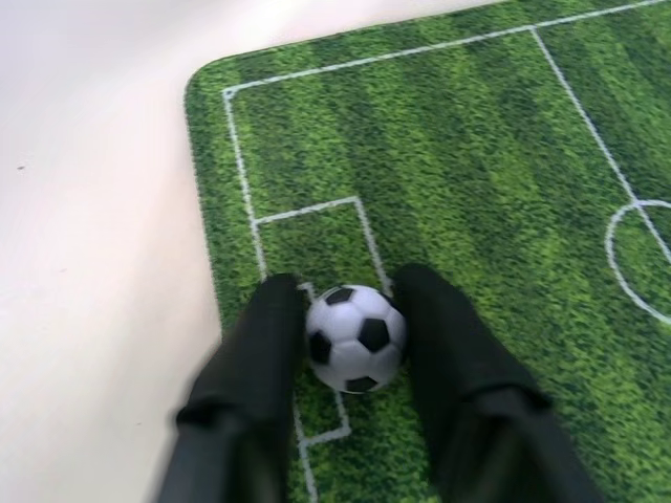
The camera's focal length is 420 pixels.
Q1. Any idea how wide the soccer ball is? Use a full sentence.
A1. The soccer ball measures 2.0 centimeters across.

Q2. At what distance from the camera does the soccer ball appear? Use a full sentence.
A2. The scene depth at the soccer ball is 8.0 centimeters.

